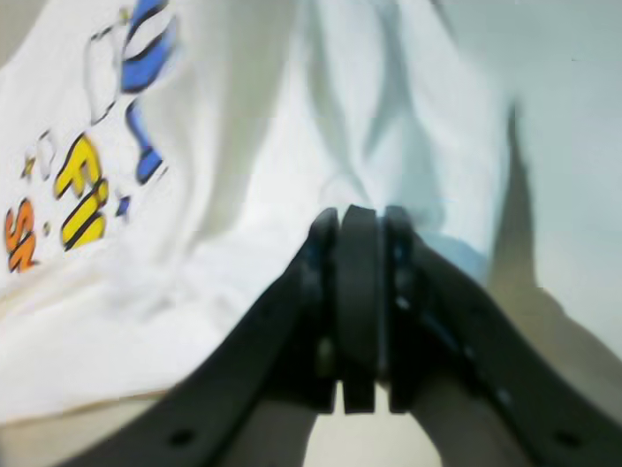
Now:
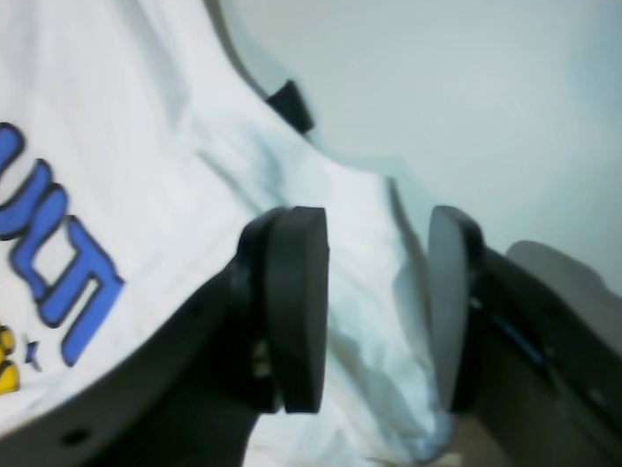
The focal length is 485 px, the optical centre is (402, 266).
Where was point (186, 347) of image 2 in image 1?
on the gripper
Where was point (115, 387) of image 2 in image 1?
on the gripper
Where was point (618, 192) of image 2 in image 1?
out of view
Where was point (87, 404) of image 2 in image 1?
on the gripper
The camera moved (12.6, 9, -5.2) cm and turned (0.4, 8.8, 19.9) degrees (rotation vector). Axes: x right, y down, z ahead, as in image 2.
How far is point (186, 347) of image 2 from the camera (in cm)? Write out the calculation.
In image 1: it moves with the camera, so can't triangulate
Estimated depth ≈ 7.5 cm
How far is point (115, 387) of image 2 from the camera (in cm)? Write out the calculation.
In image 1: it moves with the camera, so can't triangulate
Estimated depth ≈ 6.6 cm
